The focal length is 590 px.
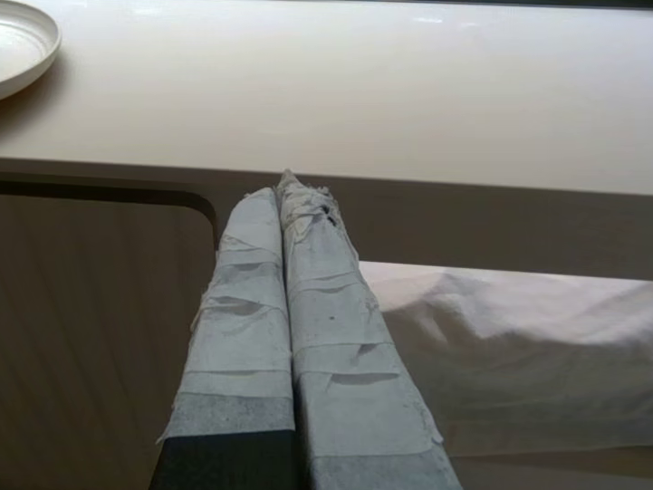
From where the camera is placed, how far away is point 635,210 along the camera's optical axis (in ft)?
1.356

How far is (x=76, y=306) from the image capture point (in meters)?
0.501

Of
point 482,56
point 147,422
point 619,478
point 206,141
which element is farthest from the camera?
point 619,478

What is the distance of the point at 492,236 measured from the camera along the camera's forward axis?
429 mm

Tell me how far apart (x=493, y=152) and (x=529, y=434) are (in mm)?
508

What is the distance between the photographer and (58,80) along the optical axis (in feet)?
1.421

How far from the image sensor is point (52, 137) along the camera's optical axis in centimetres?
38.6

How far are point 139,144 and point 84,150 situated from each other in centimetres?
3.7

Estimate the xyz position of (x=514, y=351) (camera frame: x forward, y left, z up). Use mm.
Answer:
(700, -207, -121)

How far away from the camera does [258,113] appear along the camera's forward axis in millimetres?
424

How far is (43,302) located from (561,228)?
426 mm

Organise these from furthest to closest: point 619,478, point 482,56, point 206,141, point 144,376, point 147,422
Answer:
point 619,478
point 147,422
point 144,376
point 482,56
point 206,141

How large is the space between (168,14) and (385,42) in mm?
197

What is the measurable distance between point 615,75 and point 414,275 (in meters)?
0.288

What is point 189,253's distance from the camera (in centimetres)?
44.0

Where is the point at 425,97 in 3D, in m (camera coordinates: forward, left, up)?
(0.454, -0.072, 0.111)

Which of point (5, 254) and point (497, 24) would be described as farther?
point (497, 24)

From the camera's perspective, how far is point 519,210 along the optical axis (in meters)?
0.410

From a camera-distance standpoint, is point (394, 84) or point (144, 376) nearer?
point (394, 84)

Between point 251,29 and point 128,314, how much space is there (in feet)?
0.911

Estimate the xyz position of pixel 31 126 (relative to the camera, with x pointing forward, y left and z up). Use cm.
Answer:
(39.2, 21.4, 8.6)

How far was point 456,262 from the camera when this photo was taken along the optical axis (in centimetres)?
45.5

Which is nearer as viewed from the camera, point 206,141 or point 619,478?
point 206,141
